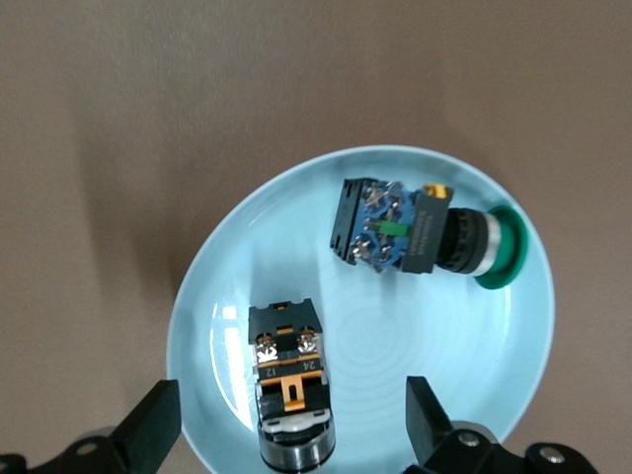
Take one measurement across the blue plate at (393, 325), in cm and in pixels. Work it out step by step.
Physical size ≈ 17.8 cm
Edge pixels: (174, 310), (553, 310)
Size in the image = 553 − 174 = 379 px
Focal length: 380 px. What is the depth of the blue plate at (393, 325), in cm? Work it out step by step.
Depth = focal length × physical size ÷ size in the image = 380 × 17.8 ÷ 379 = 17.8 cm
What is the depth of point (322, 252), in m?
0.18
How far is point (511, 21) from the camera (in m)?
0.17
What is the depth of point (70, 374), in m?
0.17
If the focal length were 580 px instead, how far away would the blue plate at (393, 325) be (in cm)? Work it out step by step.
Depth = focal length × physical size ÷ size in the image = 580 × 17.8 ÷ 379 = 27.2 cm
